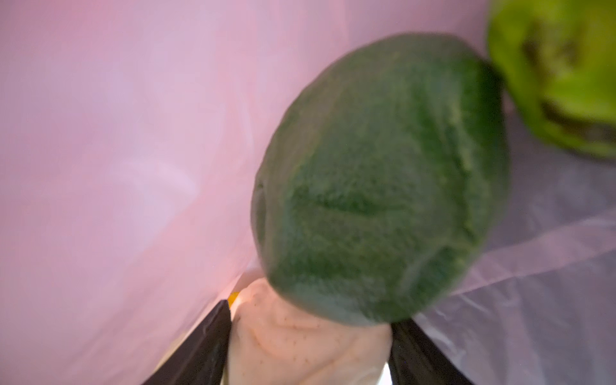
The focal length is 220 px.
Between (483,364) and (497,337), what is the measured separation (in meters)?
0.013

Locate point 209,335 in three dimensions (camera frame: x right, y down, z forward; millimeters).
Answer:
(-32, 47, 73)

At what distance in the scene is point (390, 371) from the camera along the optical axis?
0.274 feet

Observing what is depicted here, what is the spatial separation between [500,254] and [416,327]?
0.037 meters

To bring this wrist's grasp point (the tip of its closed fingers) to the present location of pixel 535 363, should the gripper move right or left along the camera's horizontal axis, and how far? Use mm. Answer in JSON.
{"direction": "right", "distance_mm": 78}

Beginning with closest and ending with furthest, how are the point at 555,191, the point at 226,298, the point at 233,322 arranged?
the point at 555,191 → the point at 233,322 → the point at 226,298

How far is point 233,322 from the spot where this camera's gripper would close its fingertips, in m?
0.029

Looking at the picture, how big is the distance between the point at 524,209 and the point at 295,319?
0.084 m

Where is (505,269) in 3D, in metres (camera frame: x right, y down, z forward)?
(0.069, 0.027, 0.074)

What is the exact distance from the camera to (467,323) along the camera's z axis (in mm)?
83

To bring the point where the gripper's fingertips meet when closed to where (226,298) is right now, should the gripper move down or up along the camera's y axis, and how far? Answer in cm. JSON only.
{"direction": "down", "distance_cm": 3.3}

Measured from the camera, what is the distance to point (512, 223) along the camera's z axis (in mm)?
72

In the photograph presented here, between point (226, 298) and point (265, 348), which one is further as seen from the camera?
point (226, 298)

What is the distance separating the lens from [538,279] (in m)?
0.069

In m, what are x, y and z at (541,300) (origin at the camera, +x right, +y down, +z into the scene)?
(0.076, 0.034, 0.069)

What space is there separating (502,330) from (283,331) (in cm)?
7.8

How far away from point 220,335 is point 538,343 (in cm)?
10.8

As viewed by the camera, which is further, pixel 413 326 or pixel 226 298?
pixel 226 298

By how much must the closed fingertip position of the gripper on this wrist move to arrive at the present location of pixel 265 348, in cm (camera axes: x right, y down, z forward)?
(-1.3, 0.2, -2.0)

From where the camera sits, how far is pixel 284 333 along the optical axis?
76 mm

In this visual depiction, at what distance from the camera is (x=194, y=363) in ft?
0.207

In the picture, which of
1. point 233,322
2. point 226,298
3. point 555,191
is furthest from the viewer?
point 226,298

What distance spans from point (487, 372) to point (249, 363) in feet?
0.288

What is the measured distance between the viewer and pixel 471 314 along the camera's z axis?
3.23 inches

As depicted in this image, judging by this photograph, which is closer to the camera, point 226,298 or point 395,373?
point 395,373

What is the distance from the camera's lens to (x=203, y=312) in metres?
0.177

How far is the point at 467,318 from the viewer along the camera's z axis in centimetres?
8.3
